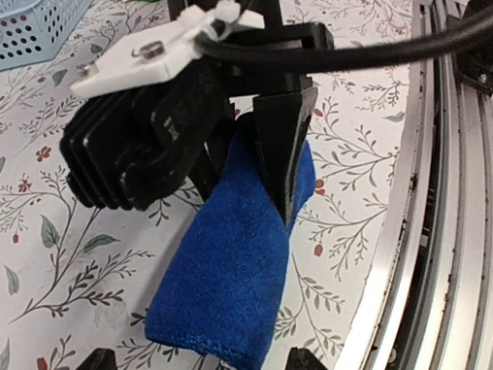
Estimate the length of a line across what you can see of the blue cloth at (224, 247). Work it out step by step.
Real size ≈ 4.9 cm
Opposite edges: (187, 232), (286, 272)
Apparent size = √((286 − 187)² + (272 − 232)²) = 107 px
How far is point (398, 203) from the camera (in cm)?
21.2
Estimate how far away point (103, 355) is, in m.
0.085
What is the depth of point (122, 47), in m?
0.095
